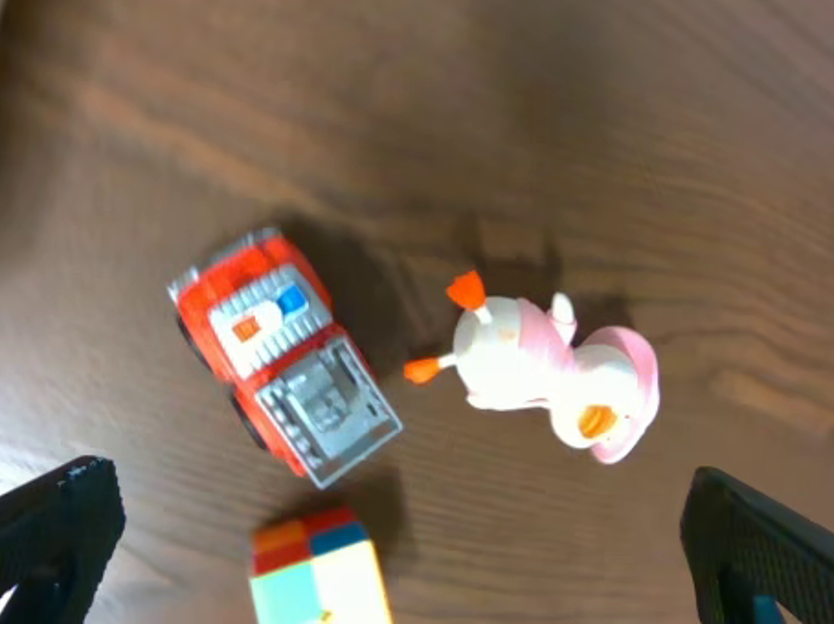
Looking at the frame, which way is the coloured cube near column 322, row 569 from the red toy truck near column 280, row 349, up or down? down
In which horizontal direction in the image should the gripper be moved to line up with the red toy truck near column 280, row 349? left
From the camera's perspective, does the hand sit right or left of the coloured cube near column 322, row 569? right
